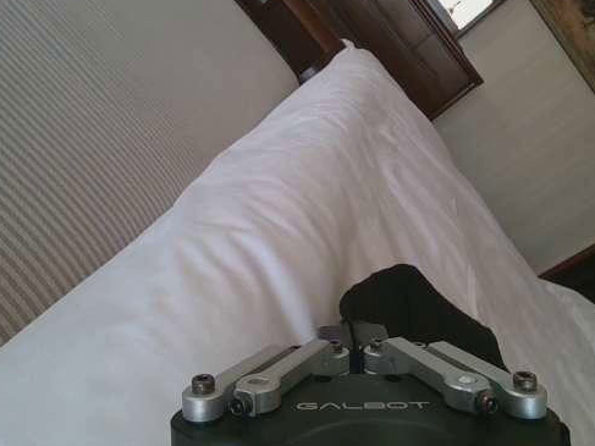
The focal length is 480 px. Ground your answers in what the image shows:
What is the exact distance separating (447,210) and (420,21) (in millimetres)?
2170

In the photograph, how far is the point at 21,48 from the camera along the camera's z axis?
53.4 centimetres

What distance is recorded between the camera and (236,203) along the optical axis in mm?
405

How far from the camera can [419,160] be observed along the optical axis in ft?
3.148

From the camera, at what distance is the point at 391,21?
2.668 metres

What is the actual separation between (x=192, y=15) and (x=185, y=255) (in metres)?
0.827

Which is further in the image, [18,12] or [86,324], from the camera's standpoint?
[18,12]

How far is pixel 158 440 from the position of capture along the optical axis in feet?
0.626

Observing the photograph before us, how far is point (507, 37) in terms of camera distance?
3011 mm

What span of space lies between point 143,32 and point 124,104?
225 mm

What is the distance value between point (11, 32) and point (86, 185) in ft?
0.672

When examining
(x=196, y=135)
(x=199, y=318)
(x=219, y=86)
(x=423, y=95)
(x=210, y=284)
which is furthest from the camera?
(x=423, y=95)

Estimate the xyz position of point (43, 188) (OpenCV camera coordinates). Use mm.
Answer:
(-229, -31, 445)

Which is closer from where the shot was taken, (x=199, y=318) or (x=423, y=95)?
(x=199, y=318)

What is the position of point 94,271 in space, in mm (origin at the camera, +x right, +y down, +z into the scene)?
(-182, 44, 443)

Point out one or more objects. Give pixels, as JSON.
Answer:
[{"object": "black sleeve", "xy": [418, 303]}]

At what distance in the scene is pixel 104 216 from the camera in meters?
0.484

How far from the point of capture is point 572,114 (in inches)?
122.61
